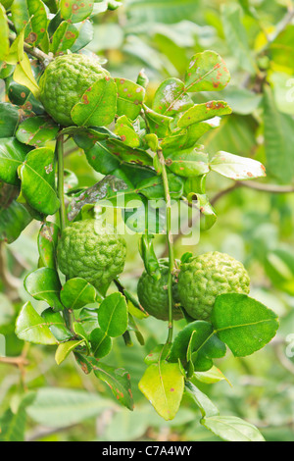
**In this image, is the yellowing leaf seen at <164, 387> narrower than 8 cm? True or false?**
true

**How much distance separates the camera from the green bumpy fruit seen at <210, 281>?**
57.2 cm

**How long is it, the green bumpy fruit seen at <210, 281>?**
5.5 cm

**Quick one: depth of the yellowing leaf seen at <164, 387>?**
55.0 cm

